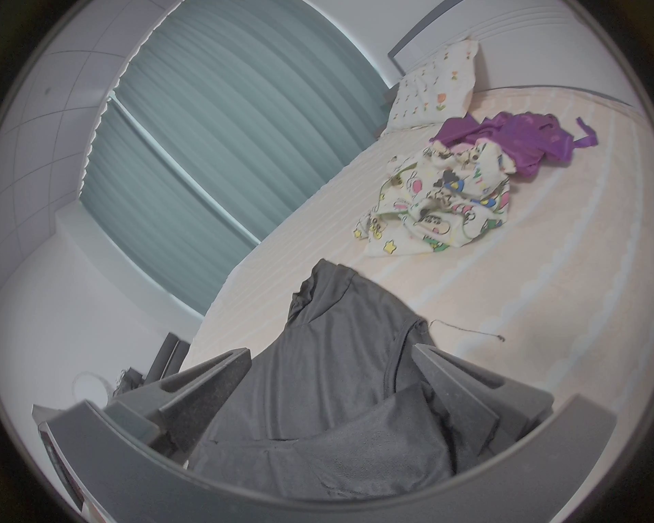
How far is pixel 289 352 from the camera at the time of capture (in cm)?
28.6

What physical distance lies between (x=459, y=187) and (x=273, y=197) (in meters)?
1.511

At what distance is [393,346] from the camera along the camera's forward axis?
0.179 m

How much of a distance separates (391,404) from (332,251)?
0.341 meters

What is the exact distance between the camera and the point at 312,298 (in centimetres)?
34.5

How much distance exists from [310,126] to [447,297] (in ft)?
5.026

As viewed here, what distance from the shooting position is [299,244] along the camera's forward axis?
2.125 feet

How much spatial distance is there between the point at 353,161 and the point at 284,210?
0.770m

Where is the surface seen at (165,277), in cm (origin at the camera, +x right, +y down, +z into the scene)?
(-200.9, 19.2, 173.1)

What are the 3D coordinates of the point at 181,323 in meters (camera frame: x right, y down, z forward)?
(-1.911, 0.819, 1.855)

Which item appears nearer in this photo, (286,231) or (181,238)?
(286,231)

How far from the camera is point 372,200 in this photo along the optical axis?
0.469 metres

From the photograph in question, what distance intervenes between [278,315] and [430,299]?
0.332 metres

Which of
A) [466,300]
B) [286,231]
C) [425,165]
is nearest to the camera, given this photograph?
[466,300]

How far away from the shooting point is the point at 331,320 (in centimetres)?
27.1

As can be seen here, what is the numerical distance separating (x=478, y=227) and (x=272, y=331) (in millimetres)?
420

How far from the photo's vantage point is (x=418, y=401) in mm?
126

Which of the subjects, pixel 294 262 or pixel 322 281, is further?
pixel 294 262

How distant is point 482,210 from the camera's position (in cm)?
17.0

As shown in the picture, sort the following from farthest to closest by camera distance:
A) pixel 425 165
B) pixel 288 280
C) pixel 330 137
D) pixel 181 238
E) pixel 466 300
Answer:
1. pixel 181 238
2. pixel 330 137
3. pixel 288 280
4. pixel 425 165
5. pixel 466 300

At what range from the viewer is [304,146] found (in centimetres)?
127.8

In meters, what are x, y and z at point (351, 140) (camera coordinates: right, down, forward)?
(0.204, -1.007, 1.293)

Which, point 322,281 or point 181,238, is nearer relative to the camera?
point 322,281
